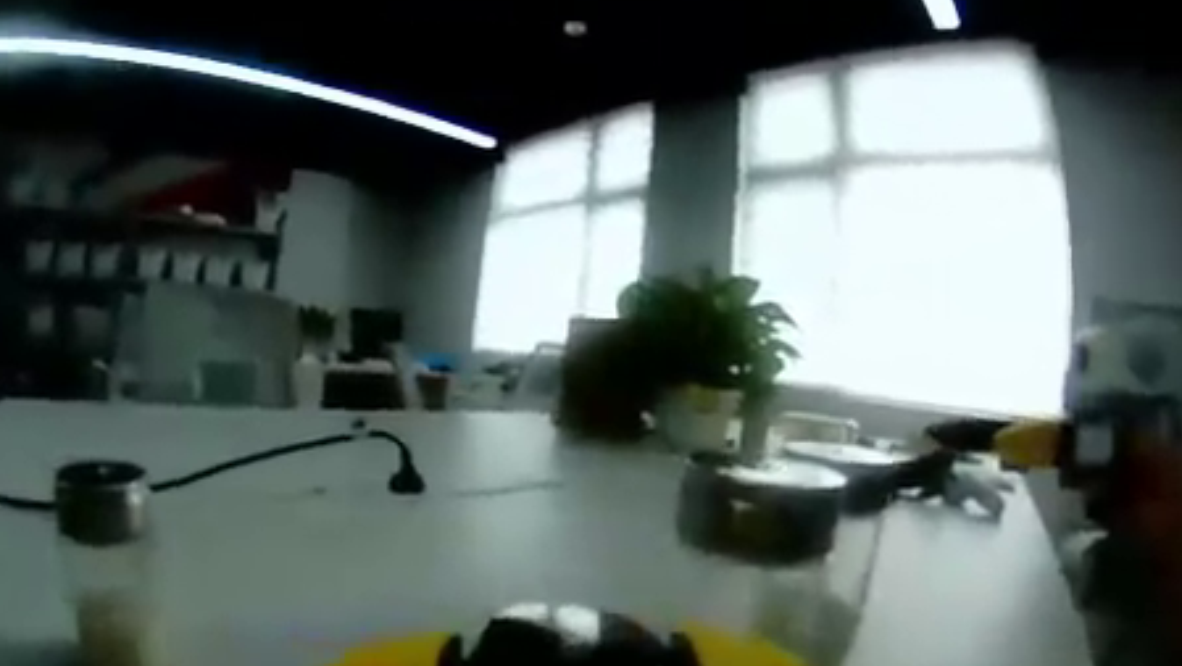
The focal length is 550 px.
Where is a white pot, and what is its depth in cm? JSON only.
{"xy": [693, 414], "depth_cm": 96.8}
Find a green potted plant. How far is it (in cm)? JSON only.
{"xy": [709, 340], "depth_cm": 101.8}
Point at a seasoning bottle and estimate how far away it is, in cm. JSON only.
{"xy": [101, 498], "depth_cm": 14.3}
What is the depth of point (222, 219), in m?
3.938
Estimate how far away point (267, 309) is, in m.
1.285
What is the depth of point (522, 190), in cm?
415.1
